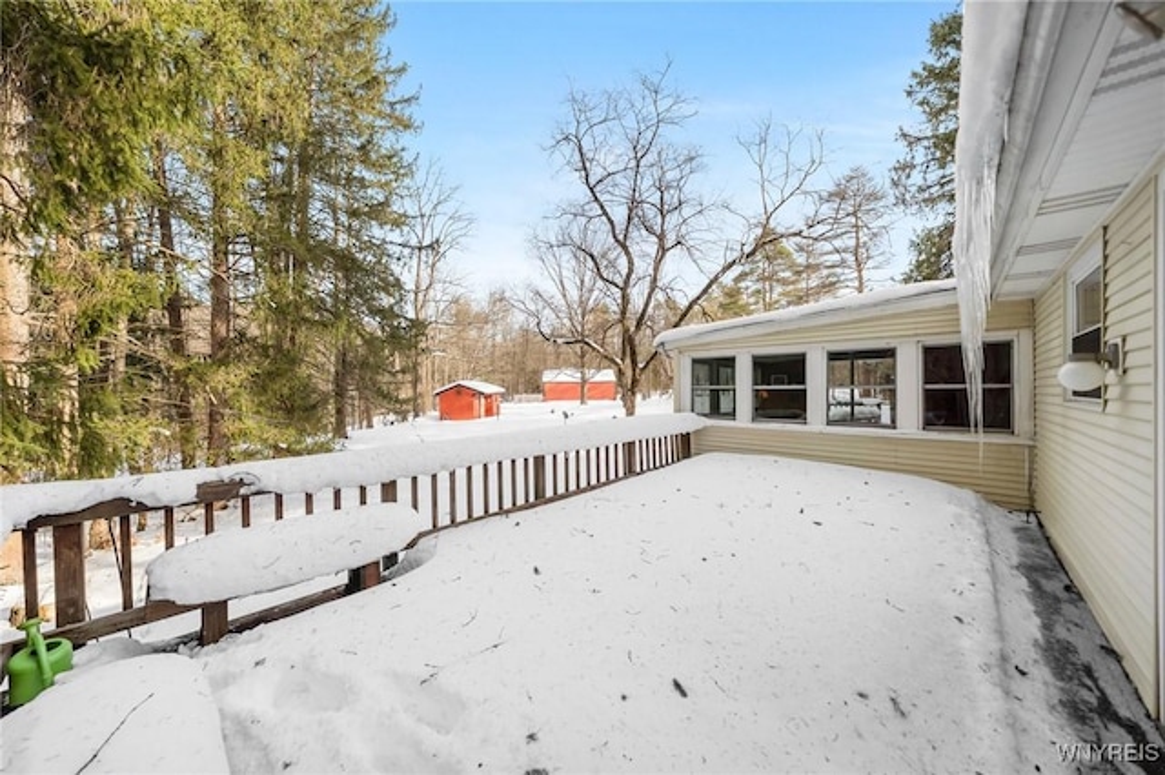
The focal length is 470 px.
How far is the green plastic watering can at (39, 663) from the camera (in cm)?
190.3
